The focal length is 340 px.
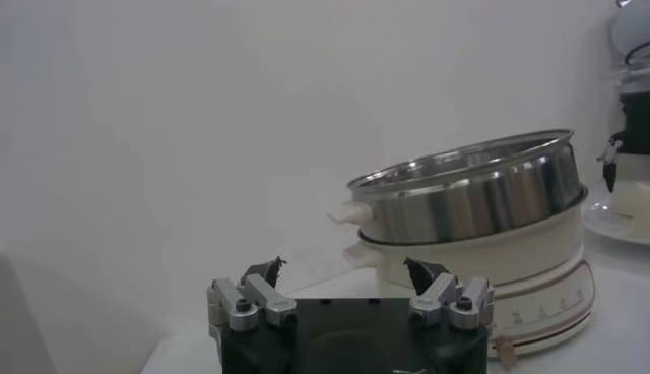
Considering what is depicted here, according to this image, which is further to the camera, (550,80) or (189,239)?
(550,80)

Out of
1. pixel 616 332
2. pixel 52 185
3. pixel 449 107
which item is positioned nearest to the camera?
pixel 616 332

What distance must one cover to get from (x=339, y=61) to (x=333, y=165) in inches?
9.01

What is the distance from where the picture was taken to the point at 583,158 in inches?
36.39

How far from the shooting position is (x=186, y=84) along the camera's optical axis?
65.6 cm

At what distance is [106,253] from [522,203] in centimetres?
69.8

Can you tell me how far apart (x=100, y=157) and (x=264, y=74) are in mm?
354

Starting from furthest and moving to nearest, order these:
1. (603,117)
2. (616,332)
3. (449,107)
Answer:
(603,117) > (449,107) > (616,332)

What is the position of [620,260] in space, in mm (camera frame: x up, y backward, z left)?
(-114, -524, -465)

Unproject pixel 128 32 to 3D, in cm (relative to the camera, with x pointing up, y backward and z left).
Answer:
(29.5, -62.5, 37.5)

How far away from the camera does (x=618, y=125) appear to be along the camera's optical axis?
0.951m

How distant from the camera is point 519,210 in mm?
311

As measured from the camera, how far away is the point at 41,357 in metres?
0.619

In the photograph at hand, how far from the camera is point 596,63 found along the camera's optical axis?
0.925m

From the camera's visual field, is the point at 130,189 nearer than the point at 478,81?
Yes

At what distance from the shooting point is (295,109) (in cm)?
71.6

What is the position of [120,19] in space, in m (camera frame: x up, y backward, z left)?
(0.316, -0.621, 0.388)

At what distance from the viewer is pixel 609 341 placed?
0.375m

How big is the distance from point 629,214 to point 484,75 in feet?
1.438

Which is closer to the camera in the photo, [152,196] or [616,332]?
[616,332]

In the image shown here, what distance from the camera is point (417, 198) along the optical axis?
334mm

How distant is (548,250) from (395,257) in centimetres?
14.9

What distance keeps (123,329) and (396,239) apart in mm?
601
